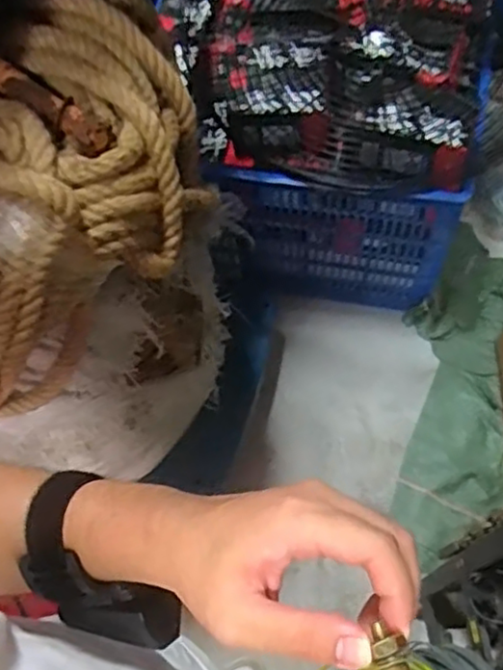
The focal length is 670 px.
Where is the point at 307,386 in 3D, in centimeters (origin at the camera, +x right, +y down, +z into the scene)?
(13.4, 12.6, 156.2)

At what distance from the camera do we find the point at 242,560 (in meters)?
0.275

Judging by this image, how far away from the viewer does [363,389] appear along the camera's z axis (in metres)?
1.533

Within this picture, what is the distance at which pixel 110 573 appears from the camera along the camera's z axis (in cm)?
33.0

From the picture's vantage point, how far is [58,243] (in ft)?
2.352

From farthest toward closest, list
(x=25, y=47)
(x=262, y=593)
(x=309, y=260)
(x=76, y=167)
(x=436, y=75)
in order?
(x=309, y=260), (x=436, y=75), (x=25, y=47), (x=76, y=167), (x=262, y=593)

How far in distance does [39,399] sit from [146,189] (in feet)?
1.086

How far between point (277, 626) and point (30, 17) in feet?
2.438

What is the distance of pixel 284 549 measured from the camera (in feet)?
0.888

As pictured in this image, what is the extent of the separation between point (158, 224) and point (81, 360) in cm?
22.8

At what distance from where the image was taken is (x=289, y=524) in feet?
0.891

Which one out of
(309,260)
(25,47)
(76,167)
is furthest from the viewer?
(309,260)

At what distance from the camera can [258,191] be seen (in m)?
1.308

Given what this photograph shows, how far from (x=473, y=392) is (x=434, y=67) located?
64.7cm

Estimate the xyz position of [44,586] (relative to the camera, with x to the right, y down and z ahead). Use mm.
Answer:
(-105, 129, 335)

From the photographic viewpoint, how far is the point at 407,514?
4.412 ft

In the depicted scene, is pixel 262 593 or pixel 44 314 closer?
pixel 262 593

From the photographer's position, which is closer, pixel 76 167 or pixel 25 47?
pixel 76 167

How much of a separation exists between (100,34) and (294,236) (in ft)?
2.241

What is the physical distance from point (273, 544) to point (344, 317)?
133.2cm

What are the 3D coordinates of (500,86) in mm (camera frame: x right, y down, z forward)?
(578, -556, 1633)

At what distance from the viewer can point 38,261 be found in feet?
2.347
